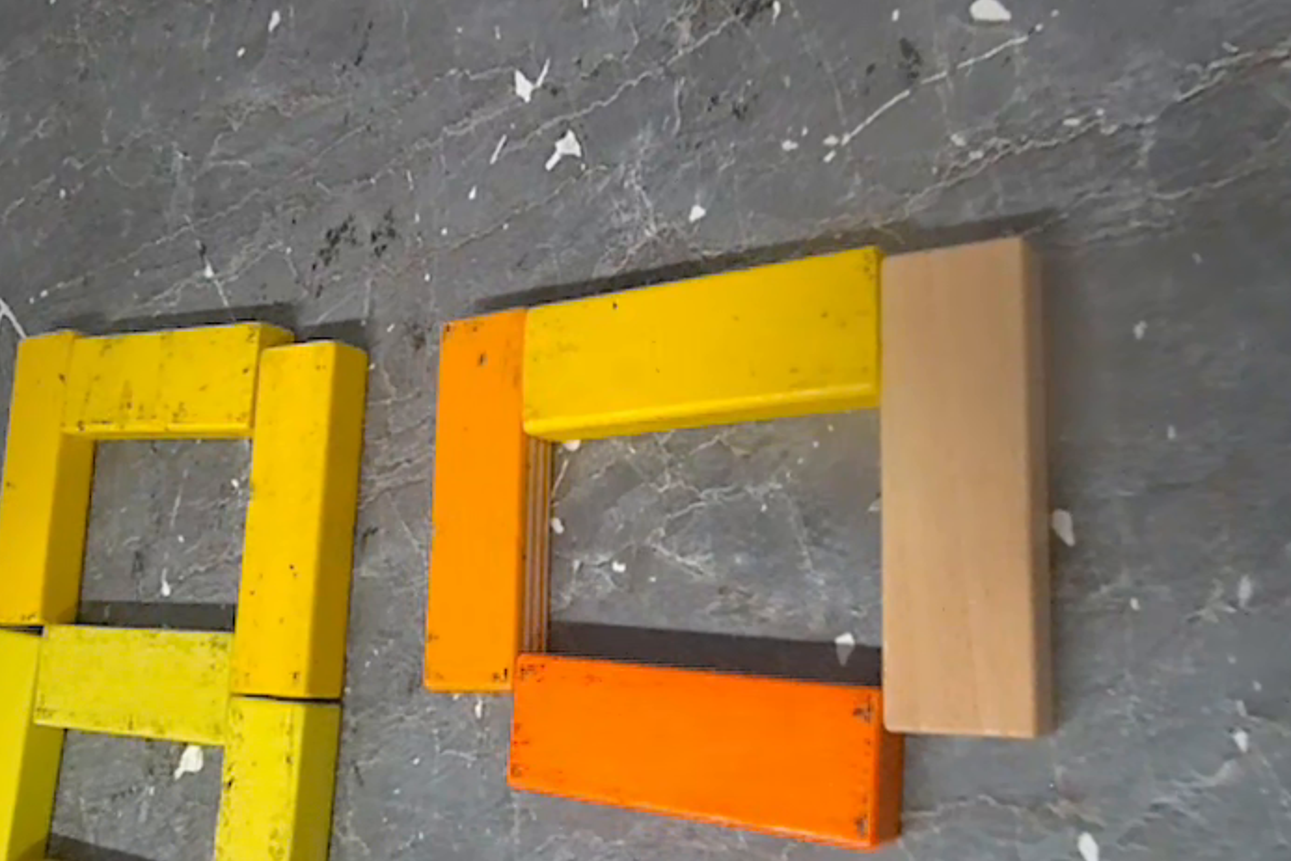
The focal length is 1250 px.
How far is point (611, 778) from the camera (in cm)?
27.5
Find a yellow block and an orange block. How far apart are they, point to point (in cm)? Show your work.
Yellow block: at (757, 343), depth ≈ 27.2 cm
Orange block: at (706, 746), depth ≈ 26.4 cm
Difference in the image plane ≈ 8.1 cm
Depth difference = 27.2 - 26.4 = 0.8 cm
Total distance = √(difference in the image plane² + depth difference²) = √(8.1² + 0.8²) = 8.1 cm
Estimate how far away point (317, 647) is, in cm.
33.3
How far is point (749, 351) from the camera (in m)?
0.273
